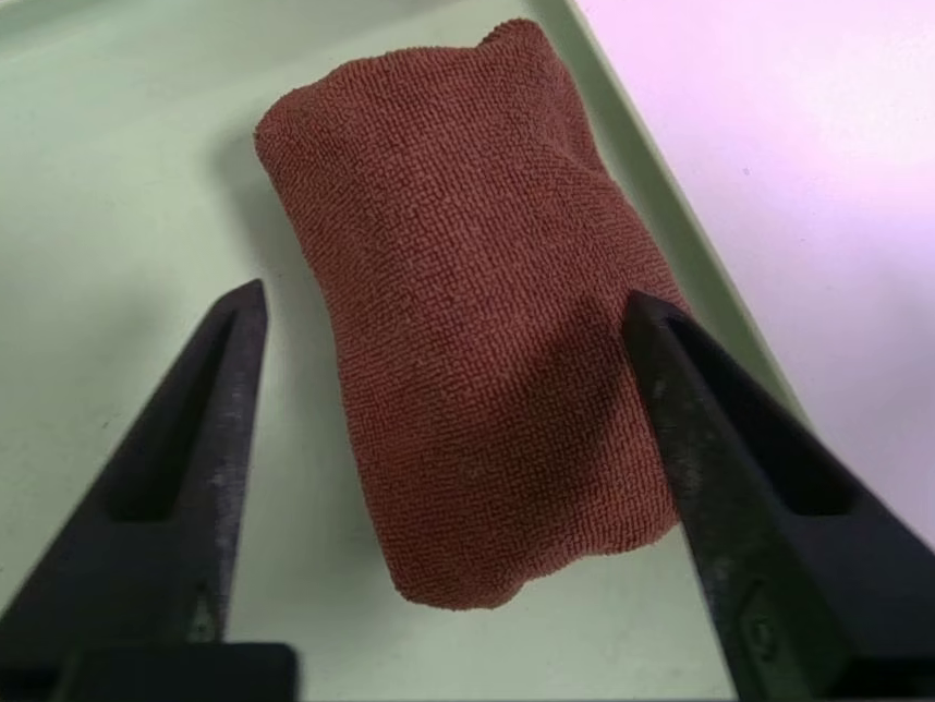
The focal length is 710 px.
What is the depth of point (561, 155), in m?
0.149
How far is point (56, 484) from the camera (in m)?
0.182
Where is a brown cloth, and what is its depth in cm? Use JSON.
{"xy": [478, 246], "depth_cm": 13.7}
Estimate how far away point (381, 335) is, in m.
0.147
